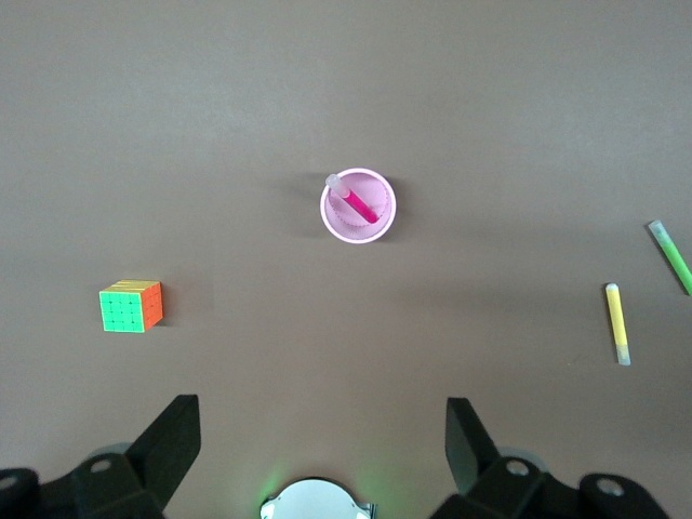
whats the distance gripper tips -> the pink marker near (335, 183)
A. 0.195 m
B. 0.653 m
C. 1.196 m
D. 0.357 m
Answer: D
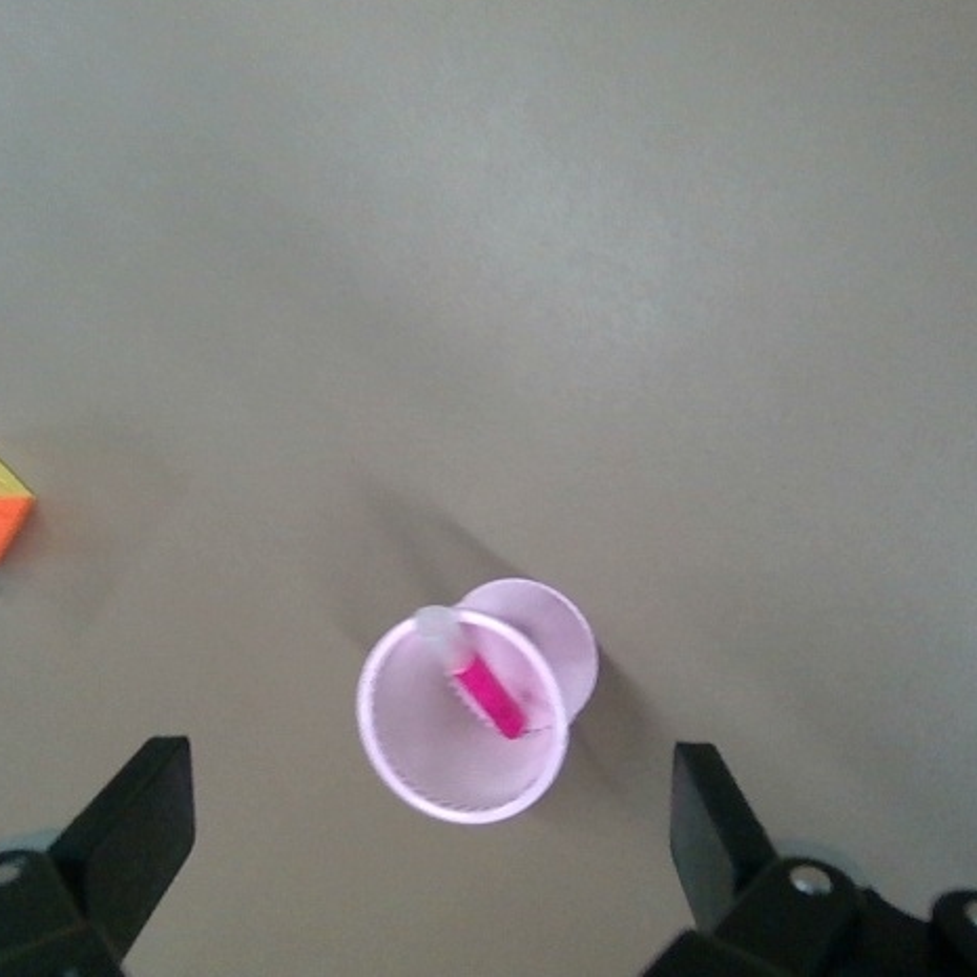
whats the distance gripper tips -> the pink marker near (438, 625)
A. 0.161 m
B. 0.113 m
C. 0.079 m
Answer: A
